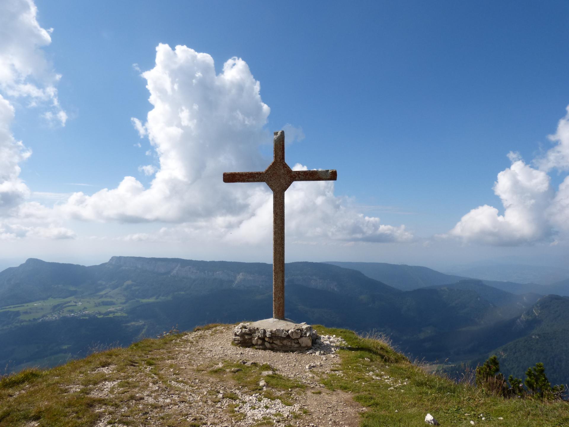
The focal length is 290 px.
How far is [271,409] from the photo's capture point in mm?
6629

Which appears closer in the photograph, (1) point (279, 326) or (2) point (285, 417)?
(2) point (285, 417)

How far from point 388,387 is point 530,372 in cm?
884

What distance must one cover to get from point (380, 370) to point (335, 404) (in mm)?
3111

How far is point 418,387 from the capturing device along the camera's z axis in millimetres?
8016

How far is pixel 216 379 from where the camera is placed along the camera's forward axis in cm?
848

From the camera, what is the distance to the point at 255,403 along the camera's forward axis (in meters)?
6.91

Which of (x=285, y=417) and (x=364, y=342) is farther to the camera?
(x=364, y=342)

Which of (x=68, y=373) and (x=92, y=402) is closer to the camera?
(x=92, y=402)

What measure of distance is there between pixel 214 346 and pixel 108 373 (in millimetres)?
4586

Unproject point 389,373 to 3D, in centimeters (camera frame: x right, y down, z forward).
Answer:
(331, 507, 922)

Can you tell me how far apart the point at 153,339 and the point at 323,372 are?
8.19 m

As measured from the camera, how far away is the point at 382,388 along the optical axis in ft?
26.0

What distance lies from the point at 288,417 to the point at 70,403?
15.3 feet

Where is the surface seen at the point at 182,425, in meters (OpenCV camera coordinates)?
(-2.05, 4.23, 5.82)

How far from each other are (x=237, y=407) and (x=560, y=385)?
9.64m

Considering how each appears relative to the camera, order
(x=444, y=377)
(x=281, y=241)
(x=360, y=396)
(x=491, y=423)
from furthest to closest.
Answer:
1. (x=281, y=241)
2. (x=444, y=377)
3. (x=360, y=396)
4. (x=491, y=423)

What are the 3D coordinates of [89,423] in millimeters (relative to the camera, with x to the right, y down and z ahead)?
(-3763, 4043, 5609)

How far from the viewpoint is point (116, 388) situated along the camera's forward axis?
7.31 meters

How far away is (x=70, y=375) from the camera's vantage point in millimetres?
7938

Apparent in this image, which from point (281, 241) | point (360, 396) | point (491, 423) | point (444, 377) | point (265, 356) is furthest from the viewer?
point (281, 241)

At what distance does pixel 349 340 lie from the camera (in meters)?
12.7

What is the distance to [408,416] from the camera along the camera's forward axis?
20.5 feet
